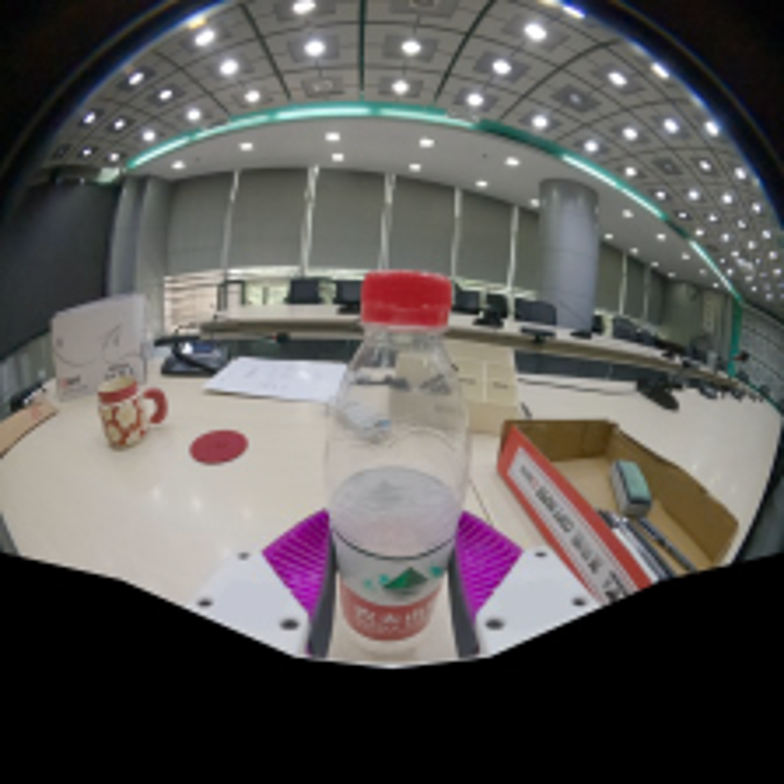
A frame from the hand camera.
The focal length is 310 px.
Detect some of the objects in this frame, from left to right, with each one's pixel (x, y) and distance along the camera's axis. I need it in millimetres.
- red round coaster: [218, 446], 380 mm
- white paper sheet: [250, 376], 635 mm
- black office chair: [302, 292], 4523 mm
- black office chair: [348, 292], 4832 mm
- black office chair: [467, 302], 5188 mm
- beige box: [488, 376], 539 mm
- black office chair: [498, 302], 5574 mm
- black office chair: [540, 313], 3110 mm
- black office chair: [621, 330], 3143 mm

